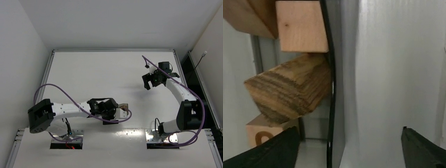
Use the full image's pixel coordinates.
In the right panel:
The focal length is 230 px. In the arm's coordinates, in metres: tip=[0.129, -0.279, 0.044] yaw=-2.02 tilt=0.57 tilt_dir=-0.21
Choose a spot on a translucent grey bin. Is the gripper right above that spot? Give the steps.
Translucent grey bin: pixel (329, 158)
Where the gripper would land: (358, 112)
Gap right in the image ~ -0.010 m
Gap up in the image ~ -0.011 m
Image right, in the arm's axes = (cos(yaw), sin(yaw)) = (cos(-2.02), sin(-2.02)) = (-0.434, -0.901)
Image up, in the arm's axes = (-sin(yaw), cos(yaw)) = (0.901, -0.434)
Move = gap right * image right + gap up * image up = -0.010 * (-0.434, -0.901) + (-0.011) * (0.901, -0.434) = (-0.006, 0.014) m
Goal = tip + move = (0.129, -0.279) + (-0.006, 0.014) = (0.123, -0.265) m
Length of the move = sqrt((-0.006)**2 + 0.014**2) = 0.015 m
Lined up (within 0.02 m)? 0.015 < 0.02, so yes
